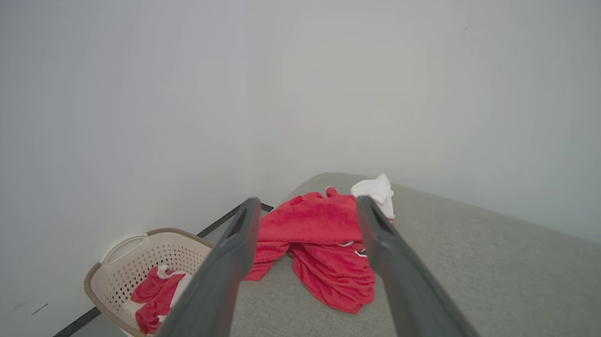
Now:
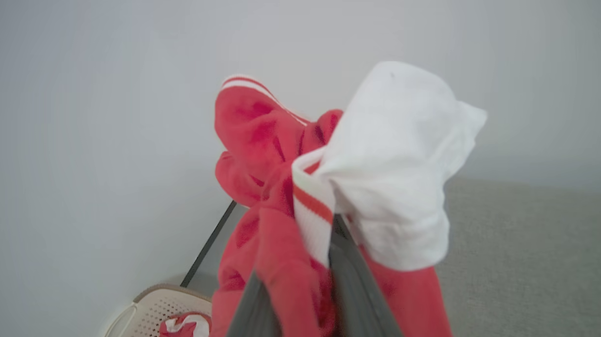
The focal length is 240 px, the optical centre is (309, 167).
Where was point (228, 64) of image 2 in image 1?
[275, 91]
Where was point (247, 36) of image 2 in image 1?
[295, 75]
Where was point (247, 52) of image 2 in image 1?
[292, 85]
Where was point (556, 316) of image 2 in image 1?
[466, 215]
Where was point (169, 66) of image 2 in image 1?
[232, 85]
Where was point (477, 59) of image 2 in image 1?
[429, 105]
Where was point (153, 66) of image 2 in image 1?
[224, 82]
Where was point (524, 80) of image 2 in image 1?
[456, 119]
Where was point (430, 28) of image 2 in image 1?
[403, 84]
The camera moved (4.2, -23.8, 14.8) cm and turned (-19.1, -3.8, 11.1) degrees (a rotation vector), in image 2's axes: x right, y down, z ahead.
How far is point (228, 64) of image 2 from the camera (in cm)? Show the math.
In image 1: (275, 91)
Lens distortion: small
Corrected for the turn = (275, 91) rotated by (19.1, 3.8, -11.1) degrees = (262, -1)
Shift in y = -1 - 64 = -65 px
Pixels from centre = -1 - 167 = -168 px
Depth = (focal length * move down - pixels from centre * move ahead) / shift = (240 * (-23.8) - (-168) * 14.8) / (-65) = (-5712 - (-2486.4)) / (-65) = -3225.6 / (-65) = 49.6 cm
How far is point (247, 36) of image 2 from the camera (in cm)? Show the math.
In image 1: (295, 75)
Lens distortion: small
Corrected for the turn = (295, 75) rotated by (19.1, 3.8, -11.1) degrees = (280, -29)
Shift in y = -29 - 36 = -65 px
Pixels from centre = -29 - 167 = -196 px
Depth = (focal length * move down - pixels from centre * move ahead) / shift = (240 * (-23.8) - (-196) * 14.8) / (-65) = (-5712 - (-2900.8)) / (-65) = -2811.2 / (-65) = 43.2 cm
